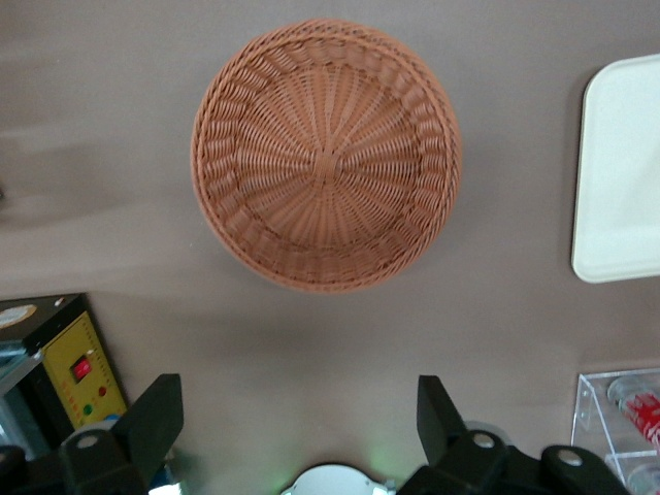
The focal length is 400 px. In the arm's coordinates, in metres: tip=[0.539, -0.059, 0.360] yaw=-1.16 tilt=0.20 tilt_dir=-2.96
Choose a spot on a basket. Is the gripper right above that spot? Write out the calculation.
Basket: at (325, 155)
Where the gripper would land: (333, 195)
Error right in the picture ~ -0.008 m
Error up in the picture ~ 0.048 m
Picture right, in the arm's axes = (cos(yaw), sin(yaw)) = (cos(-1.16), sin(-1.16)) = (0.399, -0.917)
Picture up, in the arm's axes = (-sin(yaw), cos(yaw)) = (0.917, 0.399)
Move = error right * picture right + error up * picture up = -0.008 * (0.399, -0.917) + 0.048 * (0.917, 0.399) = (0.041, 0.026) m
New position = tip + move = (0.539, -0.059) + (0.041, 0.026) = (0.580, -0.033) m
Distance to move = sqrt(0.041**2 + 0.026**2) = 0.049 m
Lined up (within 0.02 m)? 0.049 >= 0.02, so no
